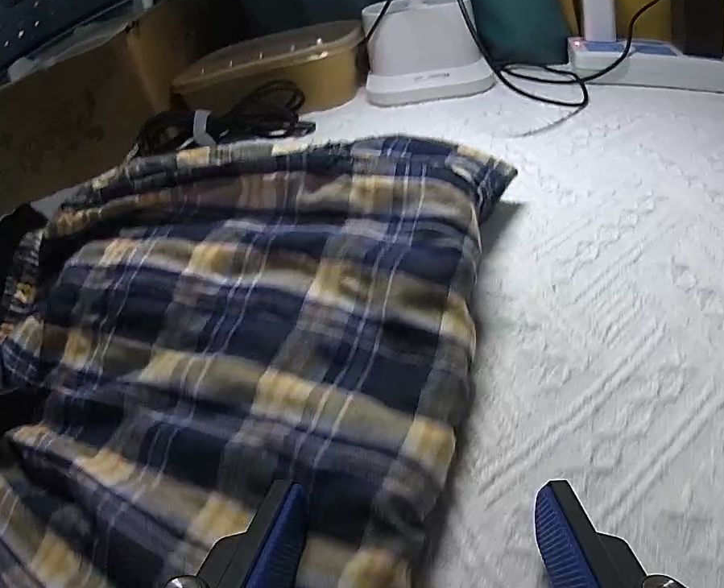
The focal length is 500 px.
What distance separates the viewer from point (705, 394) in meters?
0.129

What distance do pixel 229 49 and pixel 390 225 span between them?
37.0cm

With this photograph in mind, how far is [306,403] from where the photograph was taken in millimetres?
138

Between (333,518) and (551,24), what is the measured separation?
0.414 m

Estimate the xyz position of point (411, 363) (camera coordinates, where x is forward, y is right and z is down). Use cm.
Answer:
(14.5, 1.4, 2.0)

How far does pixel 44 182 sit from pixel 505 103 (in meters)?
0.456

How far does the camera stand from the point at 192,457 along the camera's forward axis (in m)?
0.132

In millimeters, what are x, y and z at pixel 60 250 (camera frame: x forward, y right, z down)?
(220, -154, -27)

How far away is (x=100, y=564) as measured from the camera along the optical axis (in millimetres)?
111

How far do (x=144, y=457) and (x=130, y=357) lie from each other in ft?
0.142

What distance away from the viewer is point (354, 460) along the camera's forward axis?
0.398 feet

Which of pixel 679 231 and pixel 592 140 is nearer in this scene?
pixel 679 231

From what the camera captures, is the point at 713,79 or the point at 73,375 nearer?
the point at 73,375

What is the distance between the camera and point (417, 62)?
0.384 metres

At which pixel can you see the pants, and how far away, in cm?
[264, 314], 16.0 cm

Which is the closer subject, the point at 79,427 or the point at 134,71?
the point at 79,427

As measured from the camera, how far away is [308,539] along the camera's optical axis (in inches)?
4.35

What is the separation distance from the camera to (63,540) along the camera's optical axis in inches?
4.57
